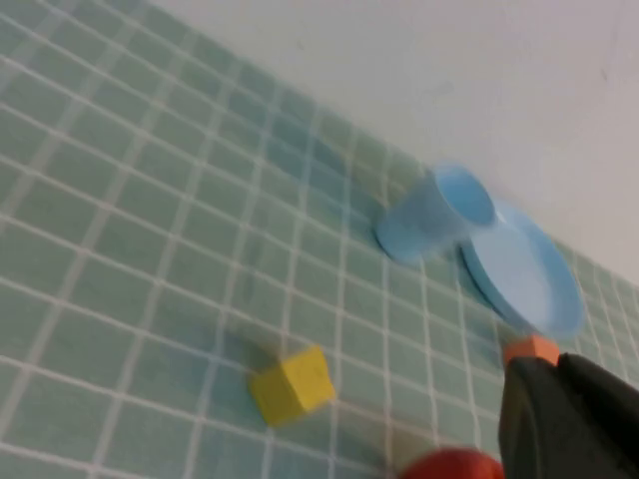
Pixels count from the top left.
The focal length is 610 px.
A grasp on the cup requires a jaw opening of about 0.060m.
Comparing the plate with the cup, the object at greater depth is the plate.
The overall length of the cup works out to 0.104m.
